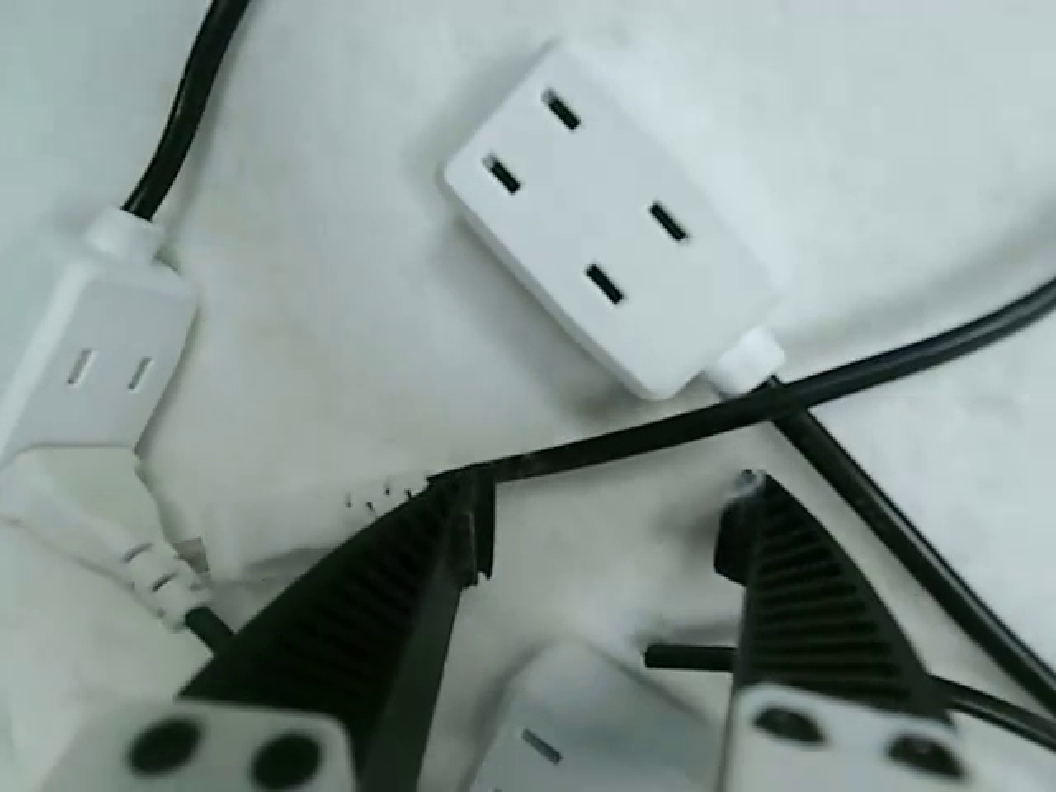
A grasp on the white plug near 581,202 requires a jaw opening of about 2.8cm.
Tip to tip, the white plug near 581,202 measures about 5.7cm.
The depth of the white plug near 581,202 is 11.0cm.
